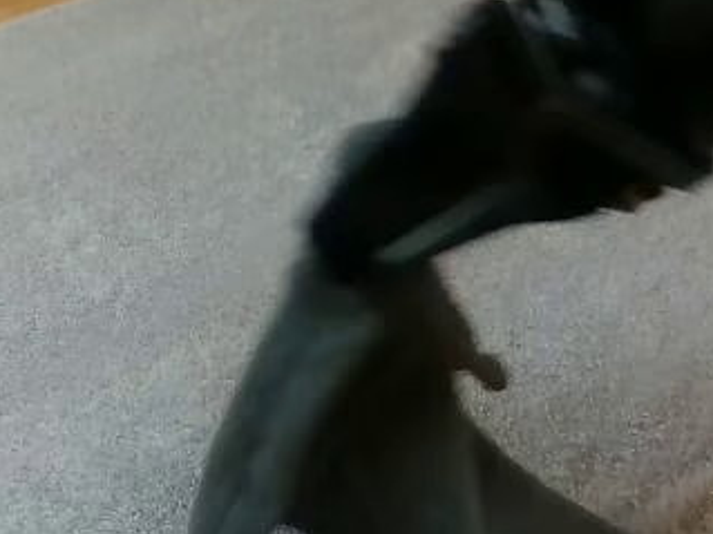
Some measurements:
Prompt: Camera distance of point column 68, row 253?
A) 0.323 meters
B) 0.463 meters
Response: B

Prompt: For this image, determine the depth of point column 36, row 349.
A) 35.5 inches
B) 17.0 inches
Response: B

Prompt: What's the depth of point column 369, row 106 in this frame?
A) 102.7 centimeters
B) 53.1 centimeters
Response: B

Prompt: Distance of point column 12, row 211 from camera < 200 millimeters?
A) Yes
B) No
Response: B

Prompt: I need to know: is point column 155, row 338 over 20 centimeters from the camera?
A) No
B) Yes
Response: B

